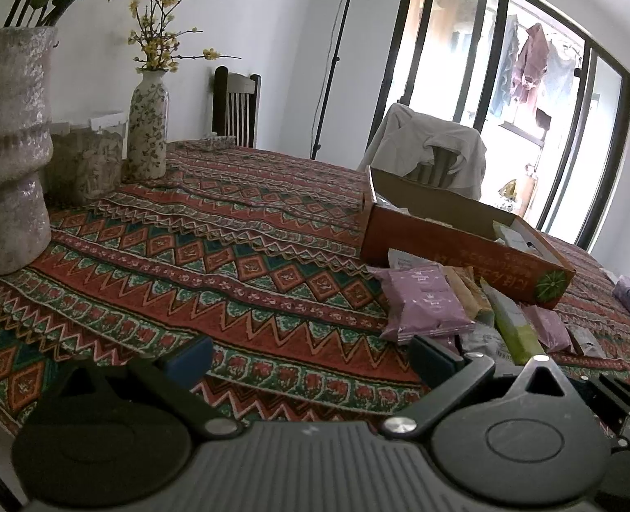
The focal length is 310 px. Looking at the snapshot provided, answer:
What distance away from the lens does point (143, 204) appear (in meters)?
0.38

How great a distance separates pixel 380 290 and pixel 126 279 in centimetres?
25.4

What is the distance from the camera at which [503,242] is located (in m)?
0.40

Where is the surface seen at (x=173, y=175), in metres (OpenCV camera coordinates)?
(-0.243, -0.140, 0.479)

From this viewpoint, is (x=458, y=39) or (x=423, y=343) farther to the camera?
(x=458, y=39)

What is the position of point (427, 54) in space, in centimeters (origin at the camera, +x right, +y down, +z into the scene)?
(80.1, -143.8, 174.0)

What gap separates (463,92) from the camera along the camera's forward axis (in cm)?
180.5

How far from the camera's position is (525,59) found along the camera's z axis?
76.20 inches

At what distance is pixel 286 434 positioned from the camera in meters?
0.06

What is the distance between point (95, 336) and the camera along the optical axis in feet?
0.59

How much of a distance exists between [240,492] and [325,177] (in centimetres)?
65.7

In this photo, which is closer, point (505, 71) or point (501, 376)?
point (501, 376)

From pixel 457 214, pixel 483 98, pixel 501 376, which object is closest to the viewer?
pixel 501 376

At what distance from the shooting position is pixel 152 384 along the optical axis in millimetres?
71

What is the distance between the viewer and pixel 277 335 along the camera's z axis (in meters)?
0.23

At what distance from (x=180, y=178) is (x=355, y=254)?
1.040 ft

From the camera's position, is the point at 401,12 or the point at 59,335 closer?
the point at 59,335

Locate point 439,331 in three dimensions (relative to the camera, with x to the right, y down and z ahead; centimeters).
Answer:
(10.1, 6.0, 22.9)

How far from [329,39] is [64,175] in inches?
68.52

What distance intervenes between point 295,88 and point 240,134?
38.04 inches

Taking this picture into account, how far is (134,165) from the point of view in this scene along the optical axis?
442 mm

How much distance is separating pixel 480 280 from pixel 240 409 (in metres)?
0.32

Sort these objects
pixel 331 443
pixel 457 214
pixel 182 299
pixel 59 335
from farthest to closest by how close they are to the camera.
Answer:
pixel 457 214, pixel 182 299, pixel 59 335, pixel 331 443
